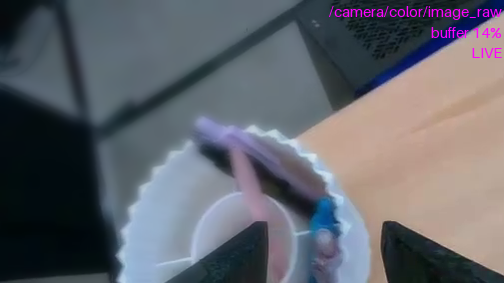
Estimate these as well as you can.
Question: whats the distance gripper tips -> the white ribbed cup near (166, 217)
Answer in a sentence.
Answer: Distance from the claw tips to the white ribbed cup near (166, 217) is estimated at 11.4 centimeters.

